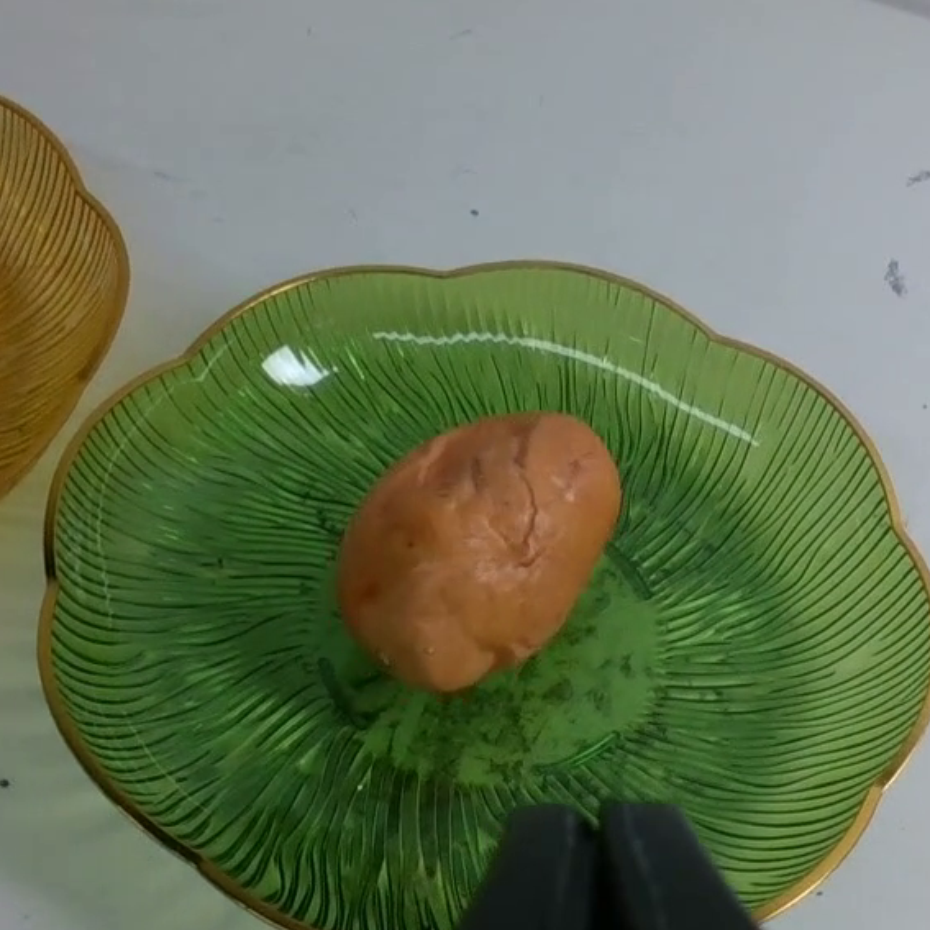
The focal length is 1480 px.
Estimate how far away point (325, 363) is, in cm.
47.9
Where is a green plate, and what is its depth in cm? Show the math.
Location: (730, 688)
Edge pixels: (42, 667), (907, 541)
Apparent size = sqrt((907 - 42)^2 + (667 - 541)^2) = 874 px
Actual size: about 24.6 cm
Depth = focal length * actual size / apparent size = 1480 * 24.6 / 874 = 41.7 cm
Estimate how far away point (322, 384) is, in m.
0.48
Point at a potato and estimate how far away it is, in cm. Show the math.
Location: (483, 524)
Edge pixels: (370, 654), (591, 432)
Apparent size = sqrt((591 - 370)^2 + (654 - 432)^2) = 313 px
Actual size: about 8.8 cm
Depth = focal length * actual size / apparent size = 1480 * 8.8 / 313 = 41.6 cm
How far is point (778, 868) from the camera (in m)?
0.38
